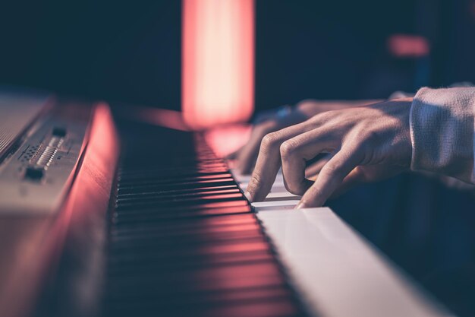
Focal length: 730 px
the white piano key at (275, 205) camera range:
21.7 in.
